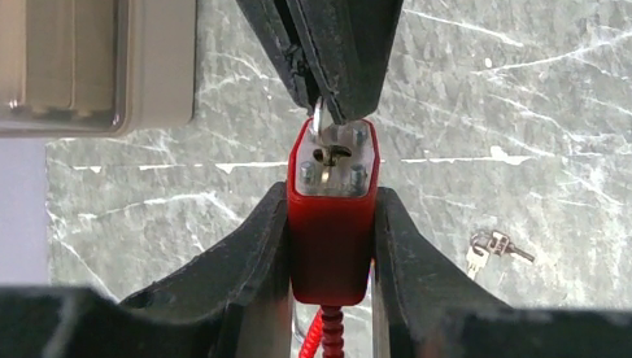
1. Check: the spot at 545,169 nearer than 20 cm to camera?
no
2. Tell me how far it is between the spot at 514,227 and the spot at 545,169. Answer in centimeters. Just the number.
5.7
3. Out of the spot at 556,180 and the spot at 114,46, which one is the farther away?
spot at 114,46
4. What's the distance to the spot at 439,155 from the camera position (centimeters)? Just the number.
50.4
